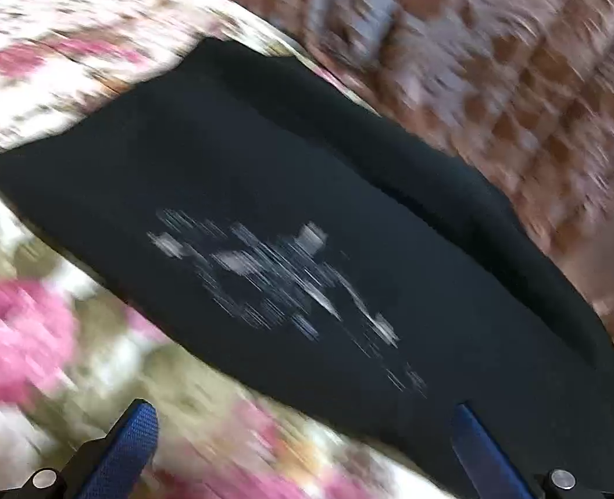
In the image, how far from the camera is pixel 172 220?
0.538 feet

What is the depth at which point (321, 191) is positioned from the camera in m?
0.23

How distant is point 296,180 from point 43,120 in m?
0.18

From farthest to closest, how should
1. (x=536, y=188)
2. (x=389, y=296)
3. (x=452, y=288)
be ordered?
(x=536, y=188) > (x=452, y=288) > (x=389, y=296)

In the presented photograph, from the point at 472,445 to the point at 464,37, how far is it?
43.7cm

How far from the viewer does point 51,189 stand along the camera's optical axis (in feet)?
0.46

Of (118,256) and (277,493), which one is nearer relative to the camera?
(277,493)

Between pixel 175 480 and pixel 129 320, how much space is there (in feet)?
0.21

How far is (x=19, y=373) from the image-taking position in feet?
0.30

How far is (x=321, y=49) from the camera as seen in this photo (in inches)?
17.17

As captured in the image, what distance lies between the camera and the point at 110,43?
0.27 meters

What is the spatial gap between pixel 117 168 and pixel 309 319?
129 millimetres

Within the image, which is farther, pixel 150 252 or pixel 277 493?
pixel 150 252

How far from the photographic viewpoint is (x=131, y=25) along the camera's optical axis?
12.50 inches

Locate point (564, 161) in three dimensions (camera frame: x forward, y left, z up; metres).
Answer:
(0.389, -0.347, 0.136)

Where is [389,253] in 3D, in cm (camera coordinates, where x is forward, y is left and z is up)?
(22.5, -5.2, -0.2)

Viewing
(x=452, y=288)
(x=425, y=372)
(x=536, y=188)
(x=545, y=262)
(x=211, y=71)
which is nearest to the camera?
(x=425, y=372)

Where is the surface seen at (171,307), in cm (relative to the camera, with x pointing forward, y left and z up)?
(13.6, 5.5, -2.2)

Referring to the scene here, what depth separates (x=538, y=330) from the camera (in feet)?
0.87

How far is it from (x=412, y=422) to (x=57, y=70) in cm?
34.6

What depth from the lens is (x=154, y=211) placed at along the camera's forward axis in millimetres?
163

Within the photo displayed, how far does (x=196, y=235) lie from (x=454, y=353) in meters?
0.16

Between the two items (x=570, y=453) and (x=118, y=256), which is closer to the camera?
(x=118, y=256)
